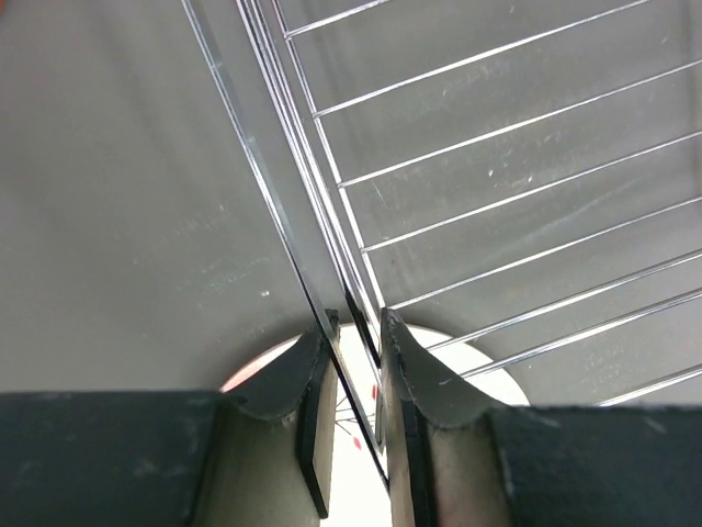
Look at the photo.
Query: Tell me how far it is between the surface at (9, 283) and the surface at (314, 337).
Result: 7.4 inches
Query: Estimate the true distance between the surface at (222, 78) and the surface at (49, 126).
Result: 3.2 inches
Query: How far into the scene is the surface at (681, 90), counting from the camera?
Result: 8.2 inches
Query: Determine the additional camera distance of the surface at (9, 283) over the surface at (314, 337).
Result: 3.8 inches
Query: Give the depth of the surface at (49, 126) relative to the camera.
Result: 7.5 inches
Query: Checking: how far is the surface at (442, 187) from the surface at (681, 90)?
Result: 5.0 inches
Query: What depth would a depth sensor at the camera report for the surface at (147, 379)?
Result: 9.2 inches
